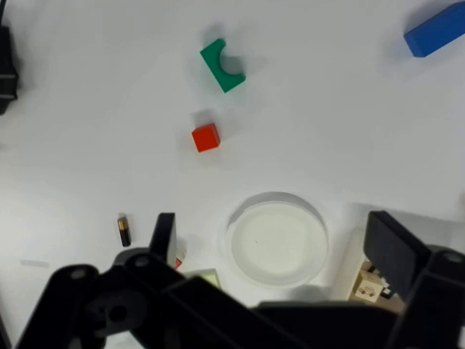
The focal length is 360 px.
Q: Estimate how far from the lens the blue block at (441,29) is. Report lengths in cm. Round it.
A: 39
Q: Give your best guess for how wide the white plate at (278,242) is. Report lengths in cm. Round it.
A: 15
